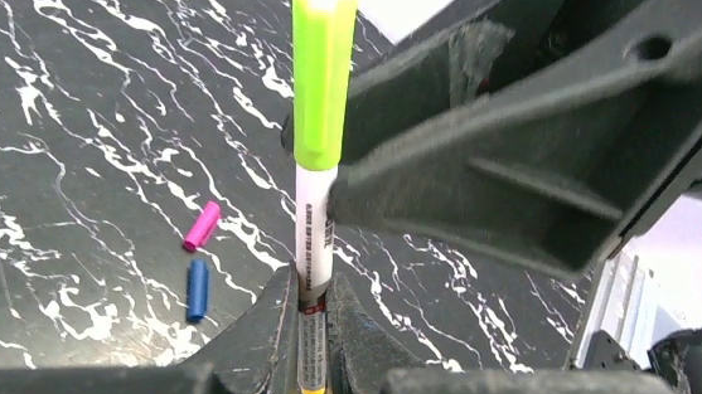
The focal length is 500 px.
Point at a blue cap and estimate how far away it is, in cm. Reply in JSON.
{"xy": [197, 290], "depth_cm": 34.1}
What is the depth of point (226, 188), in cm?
41.0
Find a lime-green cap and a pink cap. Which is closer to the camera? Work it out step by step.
Lime-green cap: pixel (323, 68), depth ≈ 9.5 cm
Pink cap: pixel (201, 225), depth ≈ 36.8 cm
Compare the depths: 9.5 < 36.8
Closer: lime-green cap
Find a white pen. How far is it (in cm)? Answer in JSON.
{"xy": [316, 232], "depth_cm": 12.6}
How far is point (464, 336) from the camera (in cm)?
45.3
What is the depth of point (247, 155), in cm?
43.9
